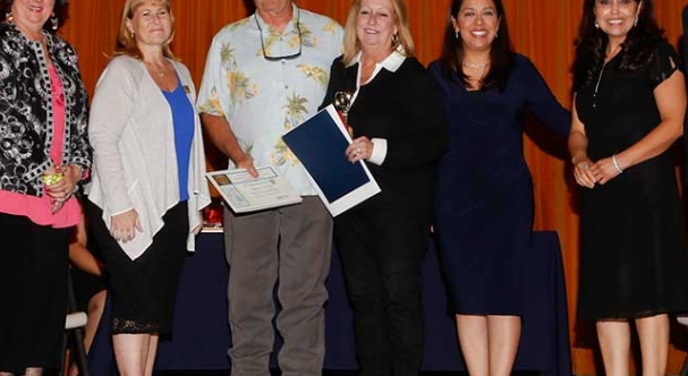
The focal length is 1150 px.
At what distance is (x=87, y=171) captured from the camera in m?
4.38

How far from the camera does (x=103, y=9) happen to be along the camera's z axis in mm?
6180

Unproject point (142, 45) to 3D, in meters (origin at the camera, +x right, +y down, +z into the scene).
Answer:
(-0.77, -0.54, 4.39)

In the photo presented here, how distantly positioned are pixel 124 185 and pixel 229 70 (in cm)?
67

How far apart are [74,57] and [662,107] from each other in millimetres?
2227

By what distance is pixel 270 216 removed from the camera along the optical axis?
14.8ft

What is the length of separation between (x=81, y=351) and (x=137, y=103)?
1132 millimetres

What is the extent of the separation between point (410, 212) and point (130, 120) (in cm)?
110

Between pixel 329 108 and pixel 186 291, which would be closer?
pixel 329 108

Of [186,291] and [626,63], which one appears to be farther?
[186,291]

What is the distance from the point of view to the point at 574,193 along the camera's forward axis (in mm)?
6179

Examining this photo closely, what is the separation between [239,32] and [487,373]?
165cm

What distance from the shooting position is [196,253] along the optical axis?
4.98 metres

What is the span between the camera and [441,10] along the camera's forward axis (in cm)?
617

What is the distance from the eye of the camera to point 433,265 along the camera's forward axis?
500cm

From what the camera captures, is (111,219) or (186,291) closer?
(111,219)

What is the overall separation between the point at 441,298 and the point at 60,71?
6.19 feet

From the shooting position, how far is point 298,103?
4.50m

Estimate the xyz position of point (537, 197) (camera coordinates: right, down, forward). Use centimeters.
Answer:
(104, 5, 621)

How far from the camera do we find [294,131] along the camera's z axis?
4.30 meters

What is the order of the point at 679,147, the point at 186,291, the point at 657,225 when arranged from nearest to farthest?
1. the point at 657,225
2. the point at 186,291
3. the point at 679,147

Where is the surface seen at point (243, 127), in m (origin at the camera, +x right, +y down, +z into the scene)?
(-0.40, -0.24, 4.54)

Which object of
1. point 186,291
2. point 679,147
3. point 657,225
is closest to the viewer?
point 657,225
